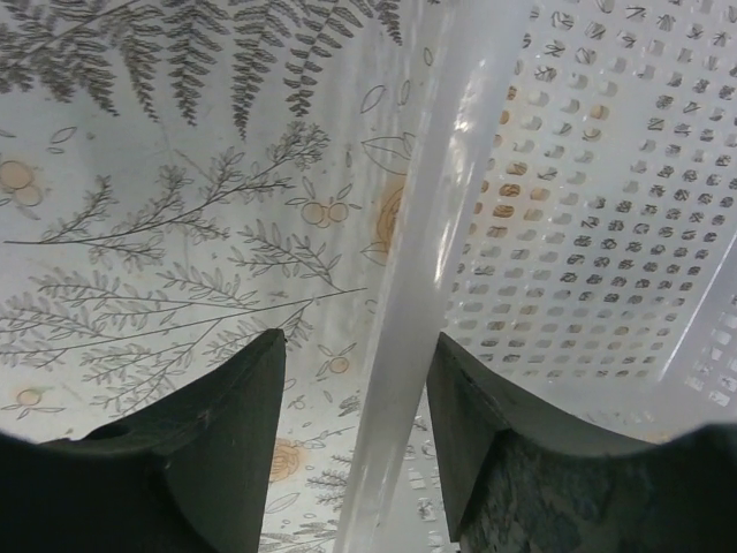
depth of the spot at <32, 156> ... 17 centimetres
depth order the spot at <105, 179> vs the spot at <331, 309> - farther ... the spot at <331, 309>
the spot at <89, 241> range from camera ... 18 centimetres
